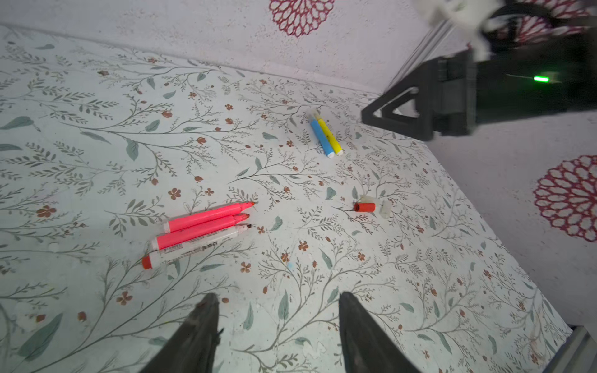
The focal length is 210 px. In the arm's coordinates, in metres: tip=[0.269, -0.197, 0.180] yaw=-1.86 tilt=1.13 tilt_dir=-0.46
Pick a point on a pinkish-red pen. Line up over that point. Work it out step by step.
Pinkish-red pen: pixel (181, 223)
Where the gripper would land: (222, 332)
Gap right in the picture ≈ -0.068 m
Gap up in the picture ≈ 0.104 m
Picture right, in the arm's axes = (cos(yaw), sin(yaw)) = (cos(-1.86), sin(-1.86)) = (-0.285, -0.958)
Picture up, in the arm's axes = (-sin(yaw), cos(yaw)) = (0.958, -0.285)
Move = gap right × picture right + gap up × picture up = -0.068 × (-0.285, -0.958) + 0.104 × (0.958, -0.285) = (0.119, 0.036) m
New position = tip + move = (0.269, -0.197) + (0.119, 0.036) = (0.388, -0.161) m
Distance to move = √(0.119² + 0.036²) = 0.124 m
Lined up before the move (within 0.02 m)? 0.124 ≥ 0.02, so no
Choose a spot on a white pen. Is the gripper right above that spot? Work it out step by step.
White pen: pixel (164, 255)
Where the gripper would land: (222, 332)
Gap right in the picture ≈ -0.076 m
Gap up in the picture ≈ 0.065 m
Picture right, in the arm's axes = (cos(yaw), sin(yaw)) = (cos(-1.86), sin(-1.86)) = (-0.285, -0.958)
Picture up, in the arm's axes = (-sin(yaw), cos(yaw)) = (0.958, -0.285)
Move = gap right × picture right + gap up × picture up = -0.076 × (-0.285, -0.958) + 0.065 × (0.958, -0.285) = (0.084, 0.054) m
New position = tip + move = (0.269, -0.197) + (0.084, 0.054) = (0.353, -0.143) m
Distance to move = √(0.084² + 0.054²) = 0.100 m
Lined up (within 0.02 m)? 0.100 ≥ 0.02, so no
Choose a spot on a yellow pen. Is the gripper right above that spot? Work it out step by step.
Yellow pen: pixel (328, 134)
Where the gripper would land: (222, 332)
Gap right in the picture ≈ 0.177 m
Gap up in the picture ≈ 0.354 m
Picture right, in the arm's axes = (cos(yaw), sin(yaw)) = (cos(-1.86), sin(-1.86)) = (-0.285, -0.958)
Picture up, in the arm's axes = (-sin(yaw), cos(yaw)) = (0.958, -0.285)
Move = gap right × picture right + gap up × picture up = 0.177 × (-0.285, -0.958) + 0.354 × (0.958, -0.285) = (0.289, -0.270) m
New position = tip + move = (0.269, -0.197) + (0.289, -0.270) = (0.558, -0.467) m
Distance to move = √(0.289² + (-0.270)²) = 0.396 m
Lined up (within 0.02 m)? 0.396 ≥ 0.02, so no
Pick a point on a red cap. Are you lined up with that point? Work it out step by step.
Red cap: pixel (146, 262)
Where the gripper would land: (222, 332)
Gap right in the picture ≈ -0.092 m
Gap up in the picture ≈ 0.057 m
Picture right, in the arm's axes = (cos(yaw), sin(yaw)) = (cos(-1.86), sin(-1.86)) = (-0.285, -0.958)
Picture up, in the arm's axes = (-sin(yaw), cos(yaw)) = (0.958, -0.285)
Move = gap right × picture right + gap up × picture up = -0.092 × (-0.285, -0.958) + 0.057 × (0.958, -0.285) = (0.081, 0.072) m
New position = tip + move = (0.269, -0.197) + (0.081, 0.072) = (0.350, -0.125) m
Distance to move = √(0.081² + 0.072²) = 0.108 m
Lined up (within 0.02 m)? 0.108 ≥ 0.02, so no
